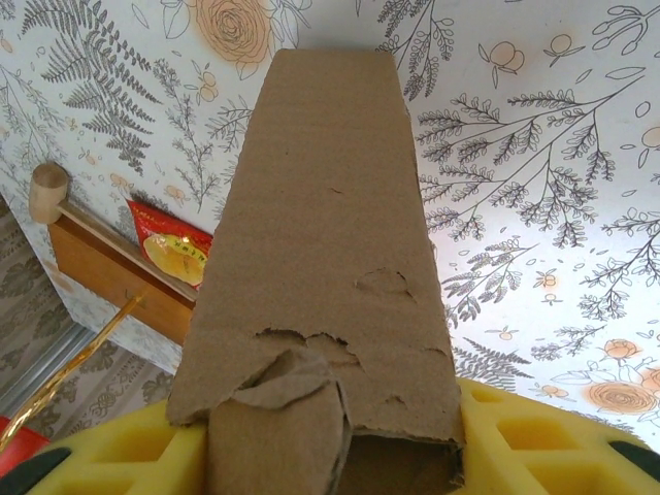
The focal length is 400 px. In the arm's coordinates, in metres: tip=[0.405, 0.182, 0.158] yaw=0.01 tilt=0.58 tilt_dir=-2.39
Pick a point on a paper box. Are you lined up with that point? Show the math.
Paper box: at (317, 350)
Spot straight below the gripper: (469, 116)
Offset right in the picture ≈ -0.003 m
Offset up in the picture ≈ 0.026 m (measured parallel to the ground, though from here the point appears below the landing spot)
Picture right, in the arm's axes = (cos(yaw), sin(yaw)) = (cos(0.01), sin(0.01)) = (1.000, 0.010)
Picture up, in the arm's axes = (-sin(yaw), cos(yaw)) = (-0.010, 1.000)
Move = offset right * picture right + offset up * picture up = -0.003 * (1.000, 0.010) + 0.026 * (-0.010, 1.000) = (-0.003, 0.026) m
New position = tip + move = (0.405, 0.182) + (-0.003, 0.026) = (0.402, 0.208) m
Distance to move = sqrt((-0.003)^2 + 0.026^2) = 0.026 m
Lined up (within 0.02 m)? 0.026 >= 0.02, so no
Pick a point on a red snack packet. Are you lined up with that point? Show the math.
Red snack packet: at (172, 244)
Spot straight below the gripper: (469, 116)
Offset right in the picture ≈ -0.212 m
Offset up in the picture ≈ -0.155 m
Picture right, in the arm's axes = (cos(yaw), sin(yaw)) = (cos(0.01), sin(0.01)) = (1.000, 0.010)
Picture up, in the arm's axes = (-sin(yaw), cos(yaw)) = (-0.010, 1.000)
Move = offset right * picture right + offset up * picture up = -0.212 * (1.000, 0.010) + (-0.155) * (-0.010, 1.000) = (-0.210, -0.157) m
New position = tip + move = (0.405, 0.182) + (-0.210, -0.157) = (0.195, 0.025) m
Distance to move = sqrt((-0.210)^2 + (-0.157)^2) = 0.262 m
Lined up (within 0.02 m)? 0.262 >= 0.02, so no
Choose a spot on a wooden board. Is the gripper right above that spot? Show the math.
Wooden board: at (93, 263)
Spot straight below the gripper: (469, 116)
Offset right in the picture ≈ -0.338 m
Offset up in the picture ≈ -0.227 m
Picture right, in the arm's axes = (cos(yaw), sin(yaw)) = (cos(0.01), sin(0.01)) = (1.000, 0.010)
Picture up, in the arm's axes = (-sin(yaw), cos(yaw)) = (-0.010, 1.000)
Move = offset right * picture right + offset up * picture up = -0.338 * (1.000, 0.010) + (-0.227) * (-0.010, 1.000) = (-0.336, -0.230) m
New position = tip + move = (0.405, 0.182) + (-0.336, -0.230) = (0.069, -0.048) m
Distance to move = sqrt((-0.336)^2 + (-0.230)^2) = 0.407 m
Lined up (within 0.02 m)? 0.407 >= 0.02, so no
